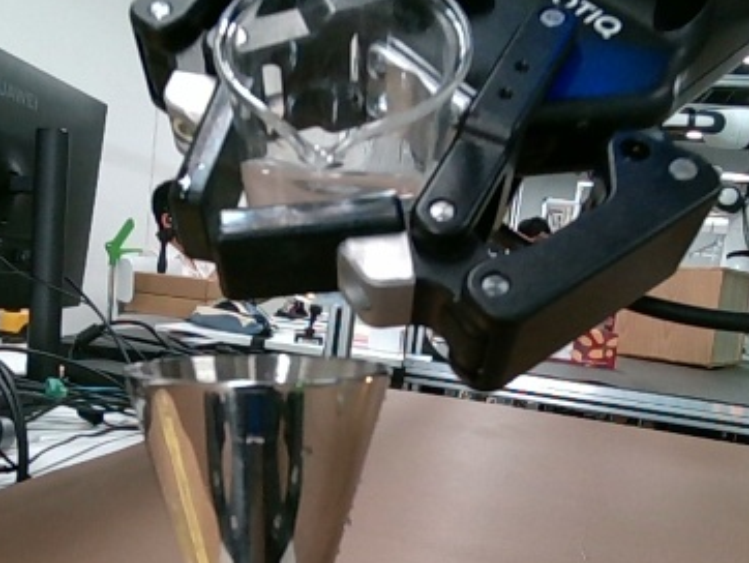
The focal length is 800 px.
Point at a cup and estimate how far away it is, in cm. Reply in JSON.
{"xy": [338, 54], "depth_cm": 17.9}
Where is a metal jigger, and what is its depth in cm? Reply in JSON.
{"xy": [255, 437], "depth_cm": 11.5}
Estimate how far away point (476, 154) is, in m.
0.168
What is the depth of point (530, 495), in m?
0.792
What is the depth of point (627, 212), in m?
0.167
